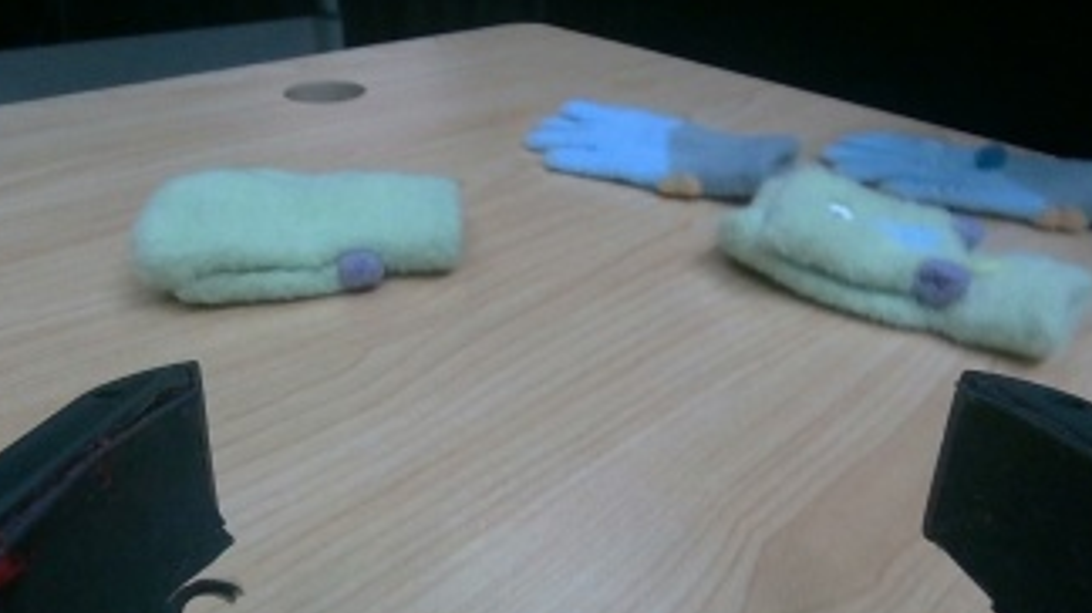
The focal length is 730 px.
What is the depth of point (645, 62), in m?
0.528
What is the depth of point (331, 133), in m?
0.389
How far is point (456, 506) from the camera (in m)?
0.174
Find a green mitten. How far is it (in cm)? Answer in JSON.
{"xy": [251, 237], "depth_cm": 24.2}
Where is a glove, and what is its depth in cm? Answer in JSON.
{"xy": [1066, 193], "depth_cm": 31.1}
